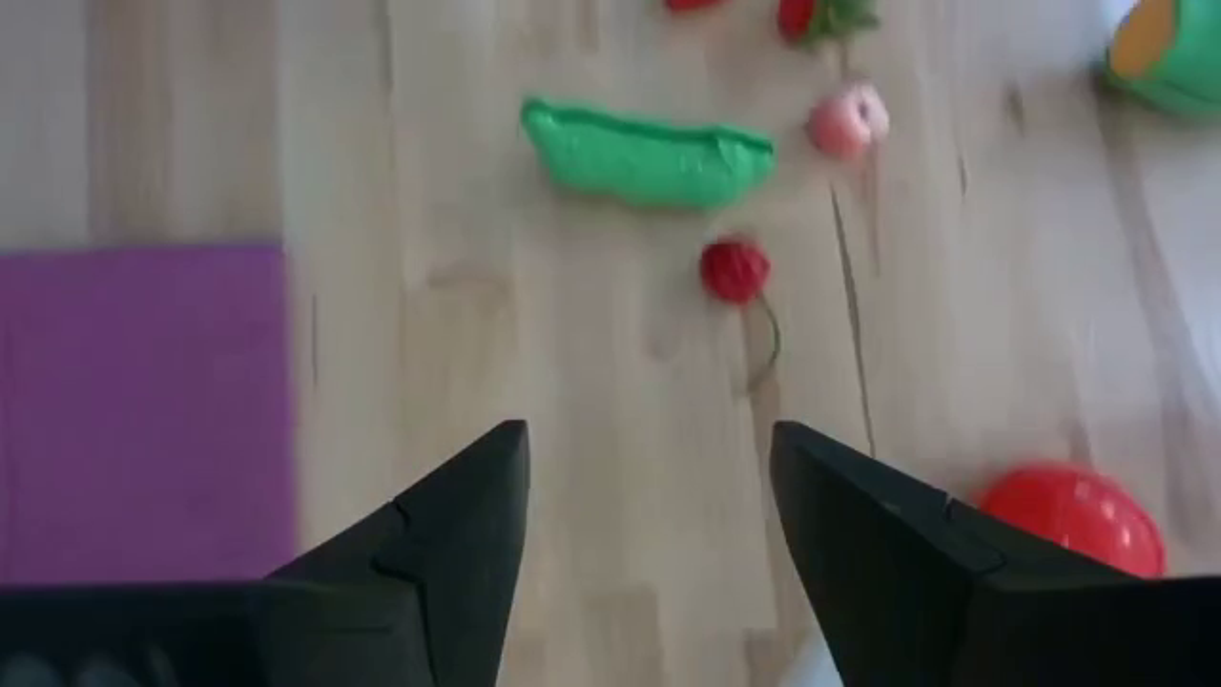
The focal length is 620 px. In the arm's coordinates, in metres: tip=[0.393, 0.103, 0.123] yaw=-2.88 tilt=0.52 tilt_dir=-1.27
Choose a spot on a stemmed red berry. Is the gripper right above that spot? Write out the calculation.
Stemmed red berry: pixel (735, 271)
Going straight down, the gripper lands at: (645, 446)
Gap right in the image: about 0.033 m
Gap up in the image: about 0.065 m
Image right, in the arm's axes = (cos(yaw), sin(yaw)) = (cos(-2.88), sin(-2.88)) = (-0.966, -0.259)
Image up, in the arm's axes = (-sin(yaw), cos(yaw)) = (0.259, -0.966)
Move = gap right * image right + gap up * image up = 0.033 * (-0.966, -0.259) + 0.065 * (0.259, -0.966) = (-0.015, -0.071) m
Goal = tip + move = (0.393, 0.103) + (-0.015, -0.071) = (0.378, 0.032) m
Length of the move = sqrt((-0.015)^2 + (-0.071)^2) = 0.073 m
Lined up (within 0.02 m)? 0.073 >= 0.02, so no
